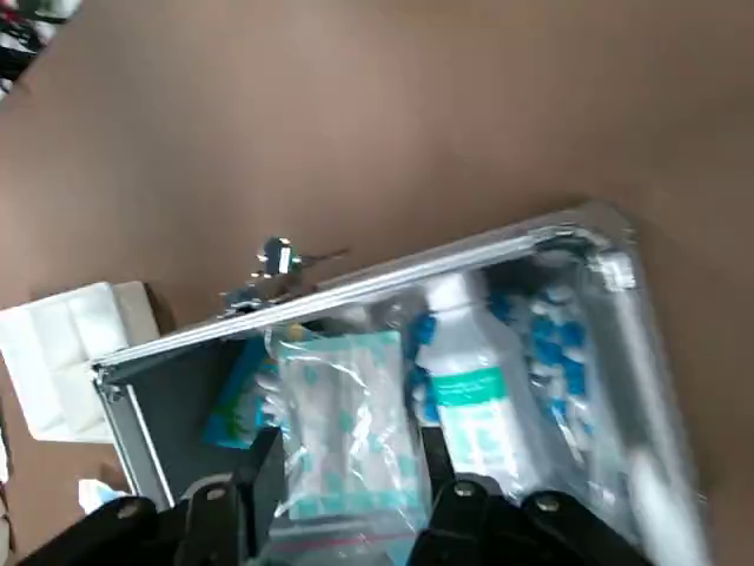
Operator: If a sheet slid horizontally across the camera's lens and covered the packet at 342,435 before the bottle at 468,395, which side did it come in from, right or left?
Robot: left
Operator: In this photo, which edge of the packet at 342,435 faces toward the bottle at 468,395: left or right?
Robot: right
